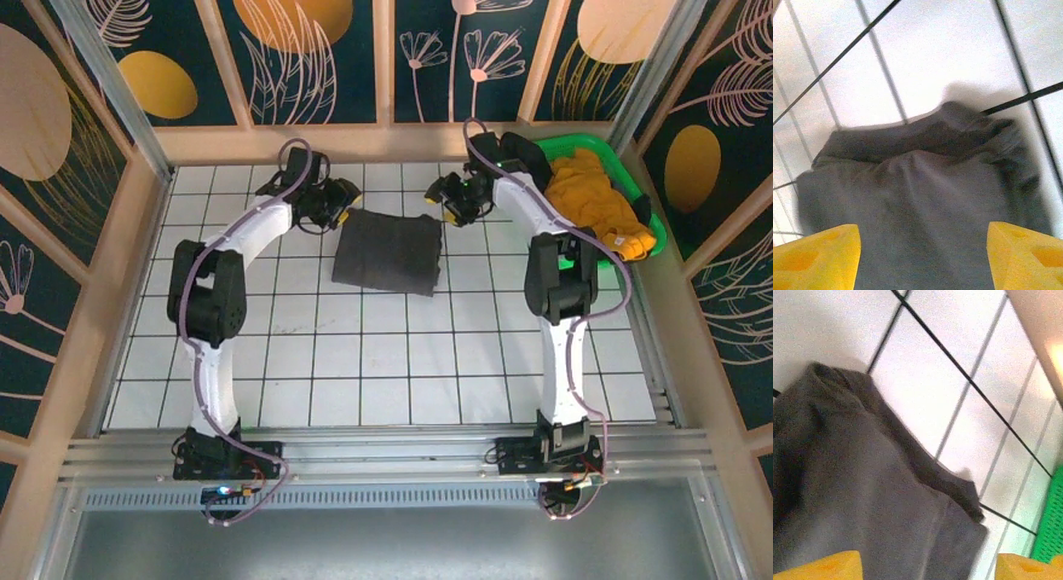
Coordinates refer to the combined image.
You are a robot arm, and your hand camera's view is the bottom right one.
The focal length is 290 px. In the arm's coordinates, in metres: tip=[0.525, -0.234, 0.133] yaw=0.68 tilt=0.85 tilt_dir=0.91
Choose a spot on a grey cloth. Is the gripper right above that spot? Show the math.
Grey cloth: pixel (839, 504)
Going straight down, the gripper lands at: (788, 486)
Error right in the picture ≈ 0.022 m
Error up in the picture ≈ -0.014 m
Picture right, in the arm's axes = (cos(yaw), sin(yaw)) = (cos(0.68), sin(0.68)) = (0.778, 0.629)
Picture up, in the arm's axes = (-sin(yaw), cos(yaw)) = (-0.629, 0.778)
Move = error right · picture right + error up · picture up = 0.022 · (0.778, 0.629) + (-0.014) · (-0.629, 0.778) = (0.026, 0.003) m
Target = tip + move = (0.525, -0.234) + (0.026, 0.003) = (0.551, -0.231) m
Distance to move = √(0.026² + 0.003²) = 0.026 m
Lined up (within 0.02 m)? 0.026 ≥ 0.02, so no
